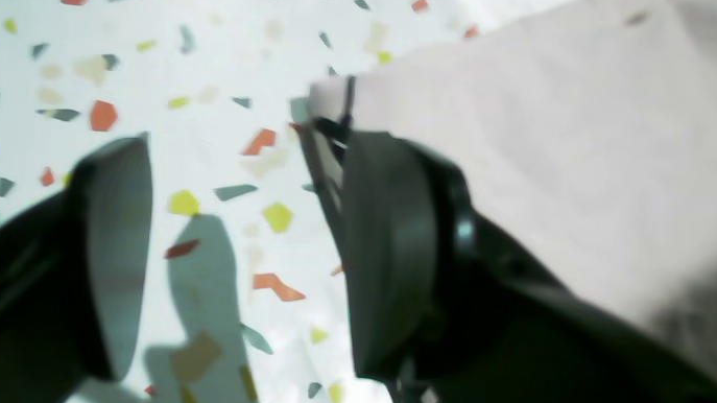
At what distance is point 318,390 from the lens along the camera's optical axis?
20.0cm

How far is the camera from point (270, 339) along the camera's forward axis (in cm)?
20.3

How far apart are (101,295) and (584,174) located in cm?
21.3

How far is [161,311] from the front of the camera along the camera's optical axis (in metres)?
0.20

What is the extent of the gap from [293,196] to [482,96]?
0.304ft

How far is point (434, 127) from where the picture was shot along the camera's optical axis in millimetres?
244

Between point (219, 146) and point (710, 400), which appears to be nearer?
point (710, 400)

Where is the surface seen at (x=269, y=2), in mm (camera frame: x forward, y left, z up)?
(248, 40, 87)

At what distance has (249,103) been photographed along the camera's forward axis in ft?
0.76

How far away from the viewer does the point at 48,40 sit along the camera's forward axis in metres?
0.22

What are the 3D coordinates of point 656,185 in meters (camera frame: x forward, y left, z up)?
(0.252, -0.118, 0.006)

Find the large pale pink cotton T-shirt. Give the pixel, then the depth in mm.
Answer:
(628, 171), 252 mm

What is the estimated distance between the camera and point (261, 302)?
20.6 centimetres

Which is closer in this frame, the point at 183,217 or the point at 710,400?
the point at 710,400

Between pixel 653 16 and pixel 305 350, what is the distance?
21.6 cm

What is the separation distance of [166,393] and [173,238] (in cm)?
5.6

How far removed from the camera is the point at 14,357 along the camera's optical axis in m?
0.07

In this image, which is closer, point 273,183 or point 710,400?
point 710,400
